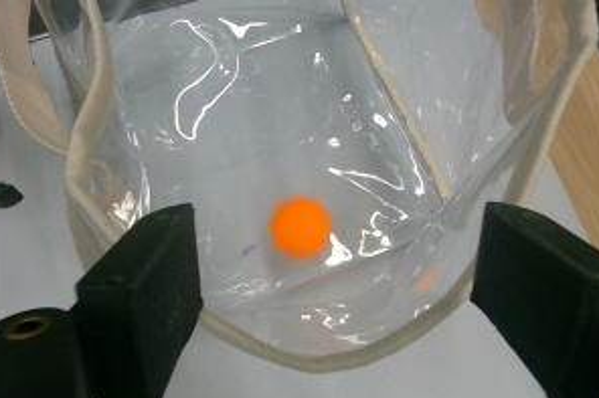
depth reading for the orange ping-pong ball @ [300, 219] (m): 0.318
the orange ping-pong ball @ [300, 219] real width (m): 0.043
